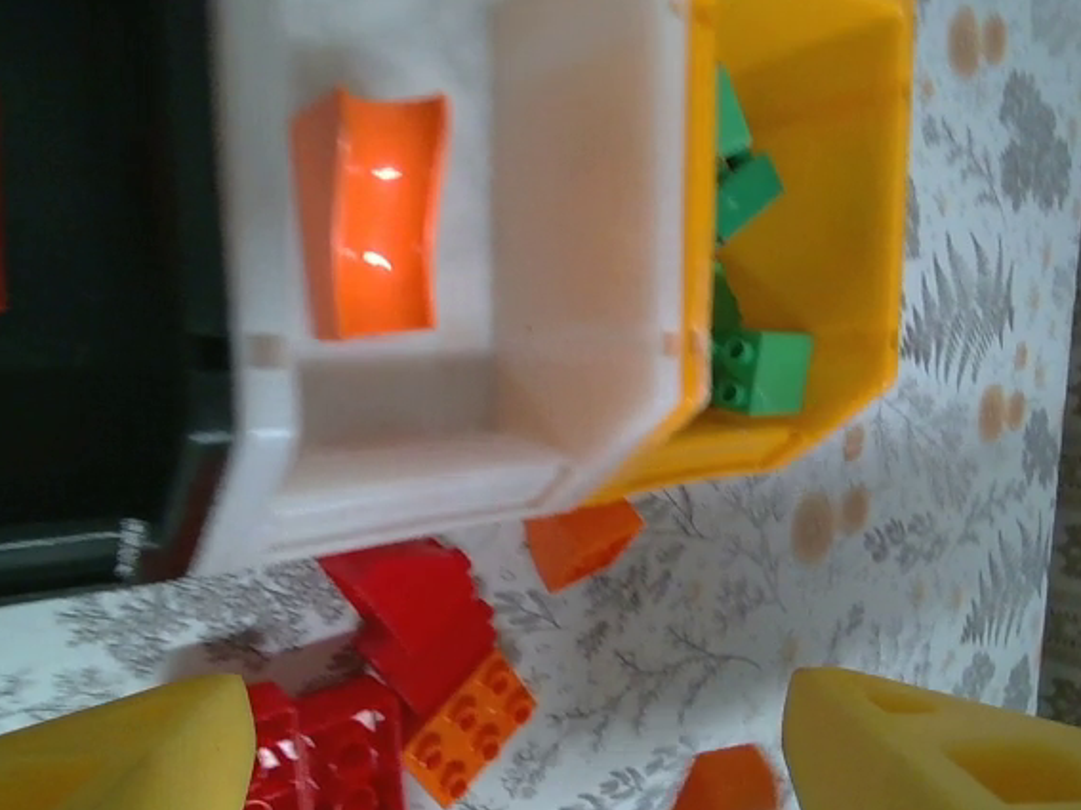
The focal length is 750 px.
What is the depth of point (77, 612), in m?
0.20
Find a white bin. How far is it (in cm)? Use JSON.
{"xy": [580, 202], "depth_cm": 22.0}
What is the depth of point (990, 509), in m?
0.53
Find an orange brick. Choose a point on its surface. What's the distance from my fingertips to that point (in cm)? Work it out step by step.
Where the fingertips would meet: at (522, 703), depth ~ 9.4 cm
Orange brick: at (368, 214), depth ~ 20.5 cm
Forward = object depth - fingertip depth = 20.5 - 9.4 = 11.1 cm
Right of the fingertips ~ -4.0 cm
Down from the fingertips ~ -9.4 cm
Straight-line distance = sqrt(forward**2 + right**2 + down**2) = sqrt(11.1**2 + (-4.0)**2 + (-9.4)**2) = 15.1 cm
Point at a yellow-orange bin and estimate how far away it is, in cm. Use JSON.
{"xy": [826, 183], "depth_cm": 28.1}
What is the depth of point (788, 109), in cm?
28.9
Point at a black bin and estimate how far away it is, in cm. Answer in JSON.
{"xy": [63, 448], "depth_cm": 18.7}
